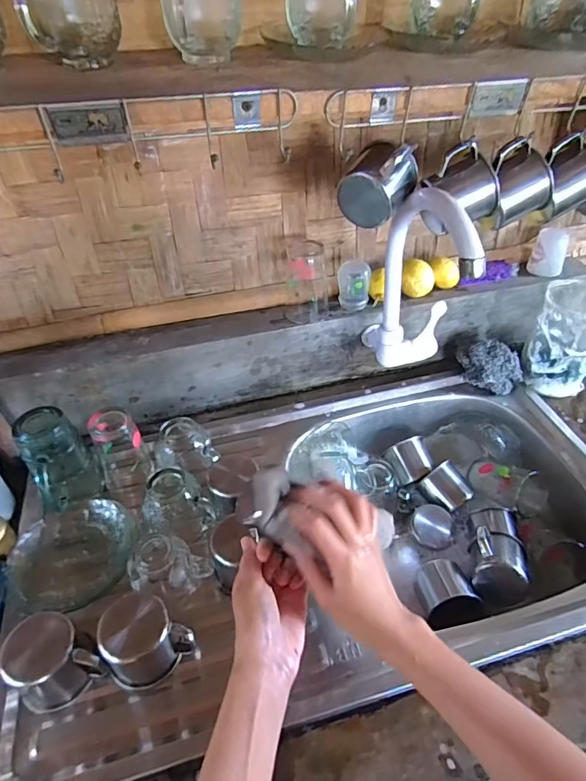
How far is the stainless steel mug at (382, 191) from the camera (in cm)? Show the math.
Endpoints: (412, 144), (350, 222)
Physical size: about 10.8 cm
Apparent size = sqrt((412 - 350)^2 + (222 - 144)^2) = 100 px
Focal length: about 470 px
Depth = focal length * physical size / apparent size = 470 * 10.8 / 100 = 50.8 cm
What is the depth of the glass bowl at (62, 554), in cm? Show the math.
Endpoints: (9, 555), (130, 554)
Physical size: about 14.0 cm
Apparent size = sqrt((130 - 9)^2 + (555 - 554)^2) = 121 px
Depth = focal length * physical size / apparent size = 470 * 14.0 / 121 = 54.4 cm
